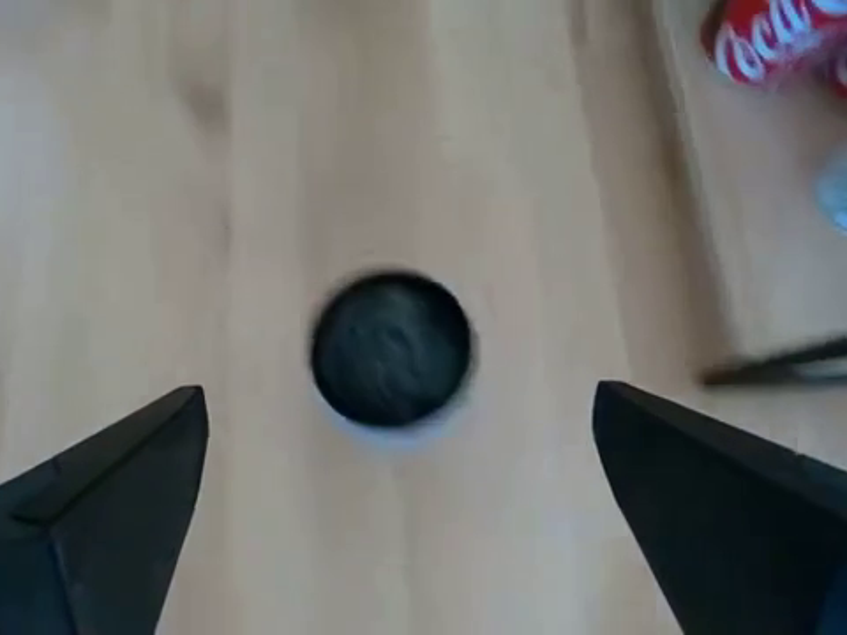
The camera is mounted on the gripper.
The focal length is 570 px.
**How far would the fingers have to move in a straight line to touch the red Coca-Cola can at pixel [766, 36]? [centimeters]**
32.1 cm.

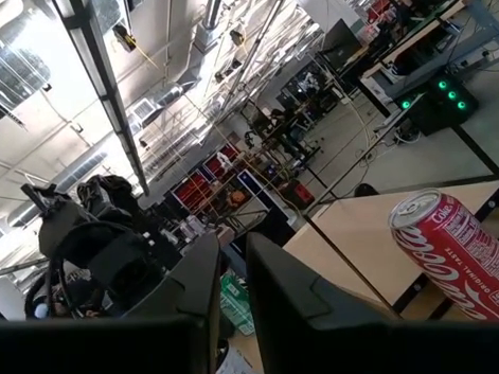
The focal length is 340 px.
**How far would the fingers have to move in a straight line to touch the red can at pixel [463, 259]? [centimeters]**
28.4 cm.

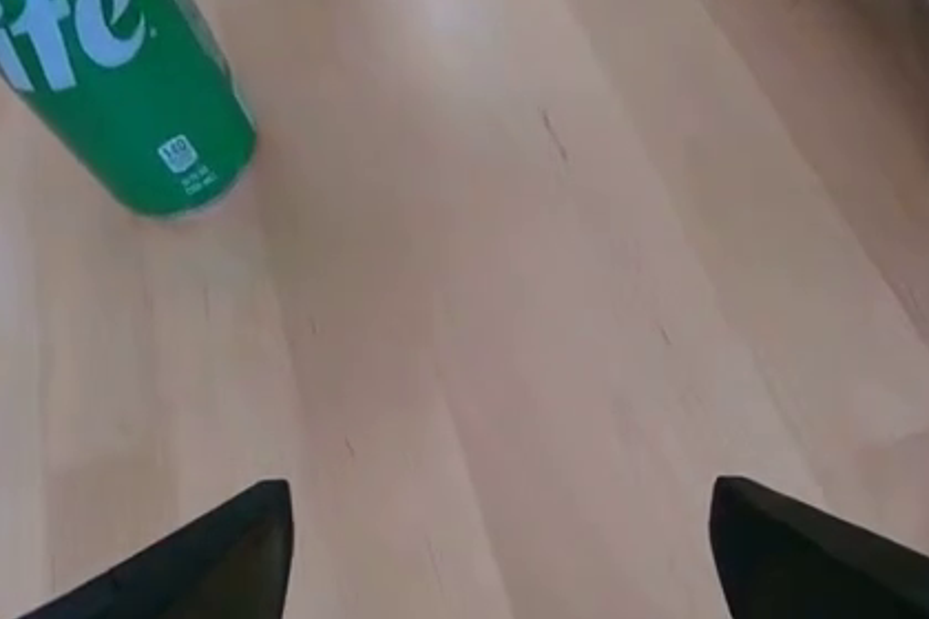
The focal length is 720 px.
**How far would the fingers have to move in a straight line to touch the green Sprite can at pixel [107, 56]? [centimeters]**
19.5 cm.

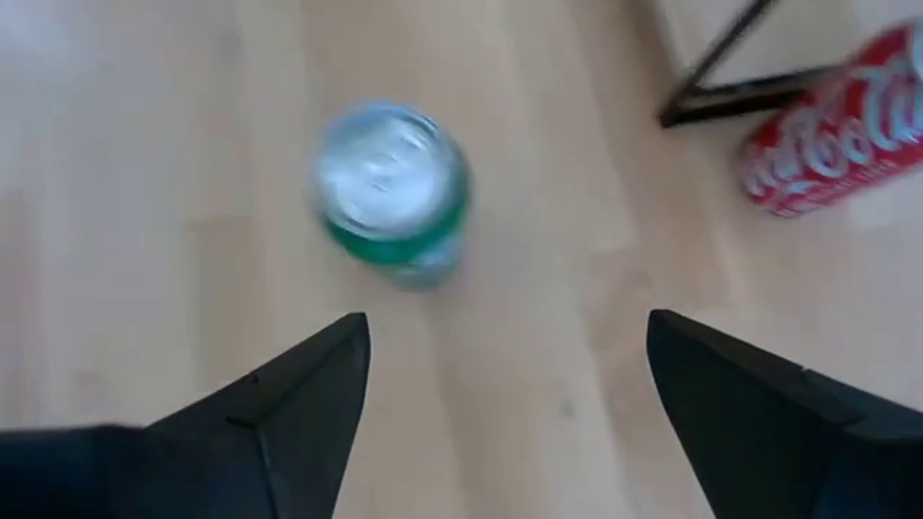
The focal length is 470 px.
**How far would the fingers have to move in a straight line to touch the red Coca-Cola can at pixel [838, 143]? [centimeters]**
22.3 cm.

